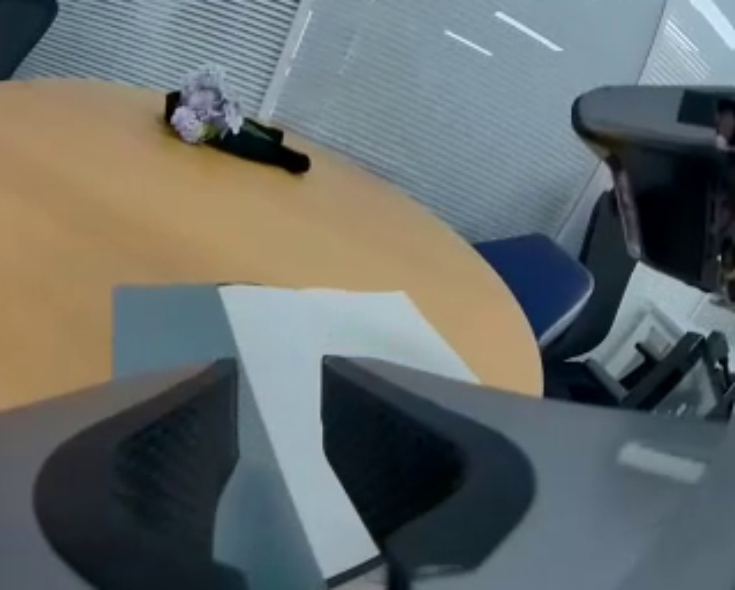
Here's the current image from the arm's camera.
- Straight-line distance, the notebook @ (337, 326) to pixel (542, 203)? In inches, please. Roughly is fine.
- 44 inches
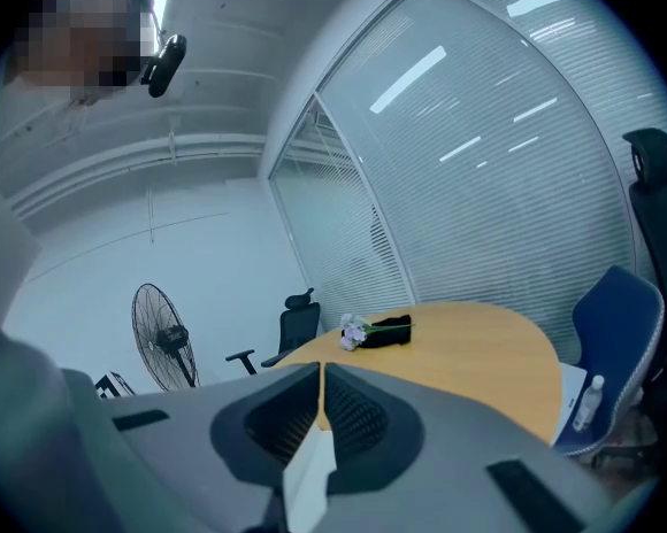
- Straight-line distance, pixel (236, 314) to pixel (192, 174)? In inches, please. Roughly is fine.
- 71 inches
